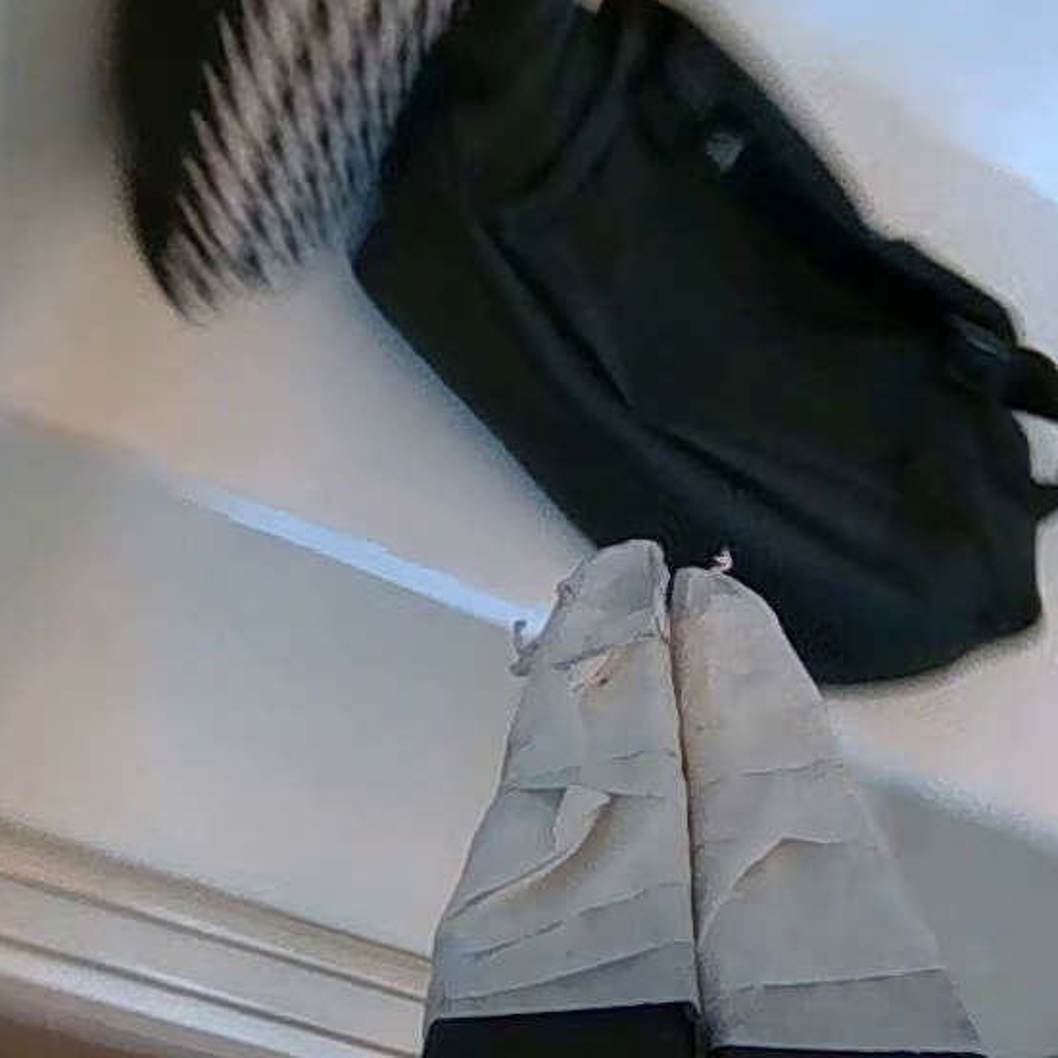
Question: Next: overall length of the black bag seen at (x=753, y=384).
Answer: About 32.6 cm

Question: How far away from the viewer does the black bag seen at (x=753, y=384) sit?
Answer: About 48.3 cm

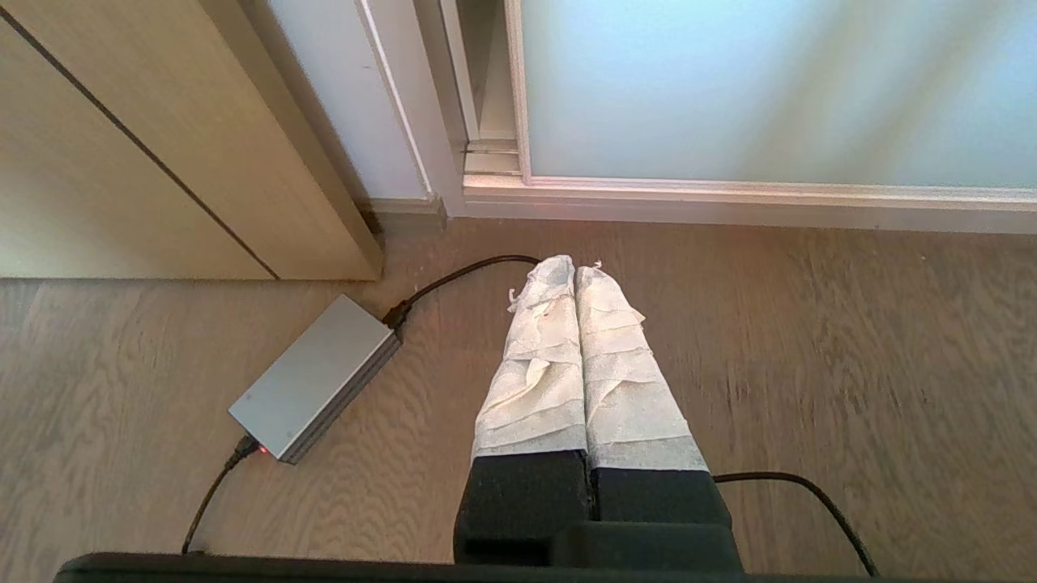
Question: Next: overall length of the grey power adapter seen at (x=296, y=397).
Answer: About 20.5 cm

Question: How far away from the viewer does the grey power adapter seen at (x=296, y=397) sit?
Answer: About 67.0 cm

